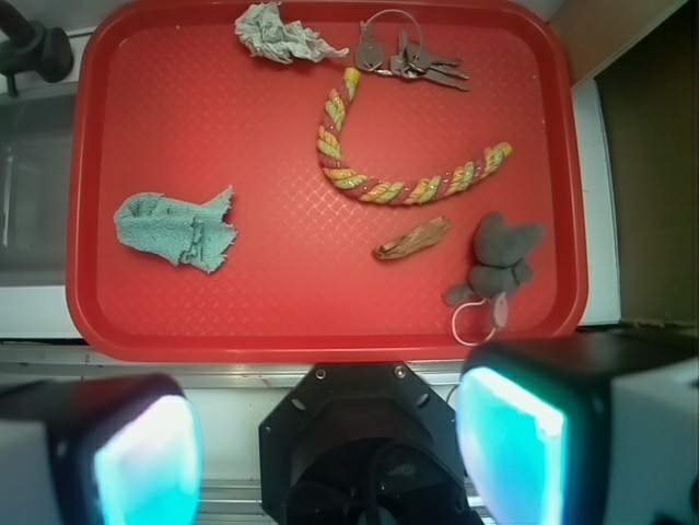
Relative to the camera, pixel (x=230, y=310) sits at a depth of 0.28 meters.
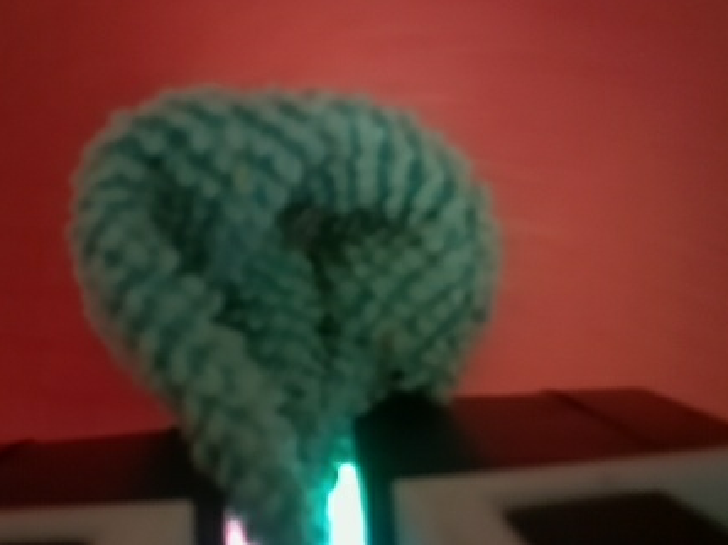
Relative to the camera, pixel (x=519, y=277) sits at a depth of 0.09 meters.
